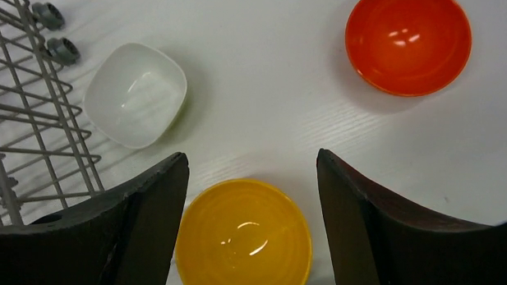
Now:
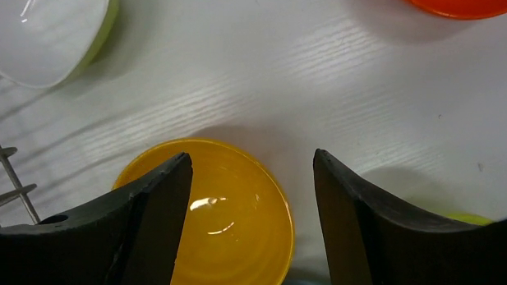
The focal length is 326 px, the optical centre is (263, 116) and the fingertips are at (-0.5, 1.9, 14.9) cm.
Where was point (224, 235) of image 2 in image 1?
[259, 256]
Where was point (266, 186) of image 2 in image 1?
[291, 215]
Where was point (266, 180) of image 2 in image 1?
[291, 209]
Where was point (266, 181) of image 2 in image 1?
[291, 210]
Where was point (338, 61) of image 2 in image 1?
[336, 126]
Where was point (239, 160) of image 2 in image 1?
[269, 194]
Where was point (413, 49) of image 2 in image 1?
[386, 117]
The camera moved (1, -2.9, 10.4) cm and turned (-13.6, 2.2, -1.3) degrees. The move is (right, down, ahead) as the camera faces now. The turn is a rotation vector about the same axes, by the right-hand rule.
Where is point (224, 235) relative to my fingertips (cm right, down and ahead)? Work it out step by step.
Match in image 1: (259, 256)
Lens distortion: small
Corrected for the turn = (259, 256) rotated by (13.6, -2.2, 1.3) degrees = (245, 171)
Disparity in y = 171 - 235 = -64 px
Pixels from centre = 171 - 116 = 55 px
Depth = (focal length × move down - pixels from centre × move ahead) / disparity = (326 × (-2.9) - 55 × 10.4) / (-64) = (-945.4 - 572) / (-64) = -1517.4 / (-64) = 23.7 cm
Right of the camera = (x - centre x) × depth / focal length = (224 - 263) × 23.7 / 326 = -2.8 cm
Down from the camera = (y - centre y) × depth / focal length = (235 - 116) × 23.7 / 326 = 8.7 cm
Offset = (right, down, depth) - fingertips = (-2.8, 8.7, 23.7) - (-0.5, 1.9, 14.9) = (-2.3, 6.8, 8.8) cm
Would closing now pinch that exact spot? no
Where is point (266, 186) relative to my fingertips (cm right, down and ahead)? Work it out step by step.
Match in image 1: (291, 215)
Lens distortion: small
Corrected for the turn = (291, 215) rotated by (13.6, -2.2, 1.3) degrees = (276, 135)
Disparity in y = 135 - 186 = -51 px
Pixels from centre = 135 - 116 = 19 px
Depth = (focal length × move down - pixels from centre × move ahead) / disparity = (326 × (-2.9) - 19 × 10.4) / (-51) = (-945.4 - 197.6) / (-51) = -1143 / (-51) = 22.4 cm
Right of the camera = (x - centre x) × depth / focal length = (266 - 263) × 22.4 / 326 = 0.2 cm
Down from the camera = (y - centre y) × depth / focal length = (186 - 116) × 22.4 / 326 = 4.8 cm
Offset = (right, down, depth) - fingertips = (0.2, 4.8, 22.4) - (-0.5, 1.9, 14.9) = (0.7, 2.9, 7.5) cm
Would closing now pinch that exact spot? no
